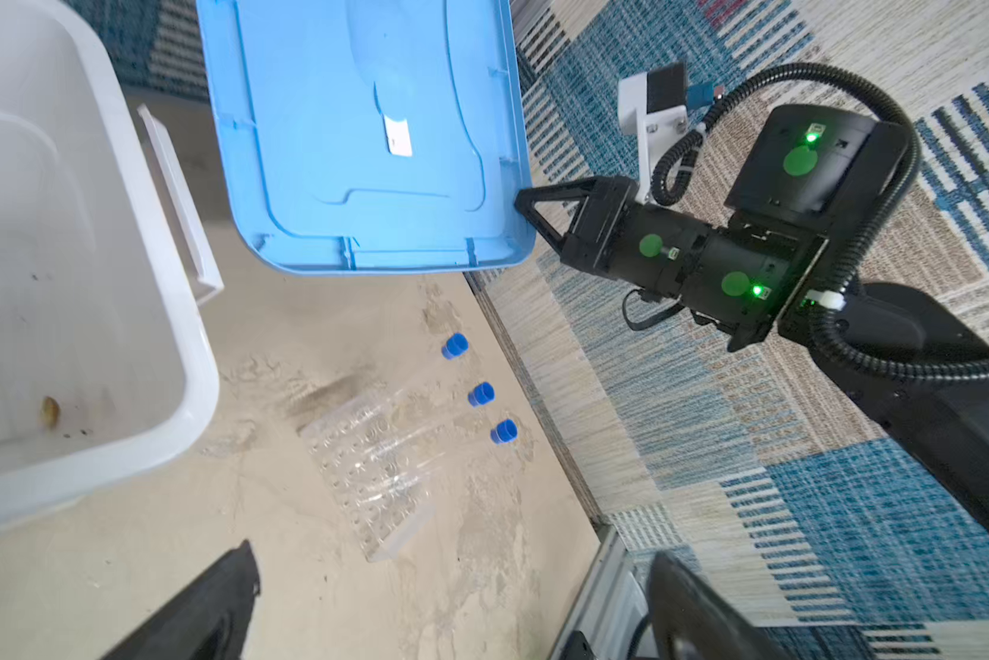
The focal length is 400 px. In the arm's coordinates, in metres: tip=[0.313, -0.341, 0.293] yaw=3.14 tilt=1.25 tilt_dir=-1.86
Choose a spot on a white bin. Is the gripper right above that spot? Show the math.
White bin: pixel (52, 169)
Going straight down, the gripper lands at: (169, 650)
Offset right in the picture ≈ -0.162 m
Offset up in the picture ≈ 0.202 m
Picture right, in the arm's axes = (cos(yaw), sin(yaw)) = (cos(3.14), sin(3.14)) = (-1.000, 0.002)
Picture up, in the arm's axes = (-sin(yaw), cos(yaw)) = (-0.002, -1.000)
Move = offset right × picture right + offset up × picture up = -0.162 × (-1.000, 0.002) + 0.202 × (-0.002, -1.000) = (0.162, -0.202) m
Goal = tip + move = (0.313, -0.341) + (0.162, -0.202) = (0.475, -0.543) m
Length of the move = √(0.162² + (-0.202)²) = 0.259 m
Lined up (within 0.02 m)? 0.259 ≥ 0.02, so no
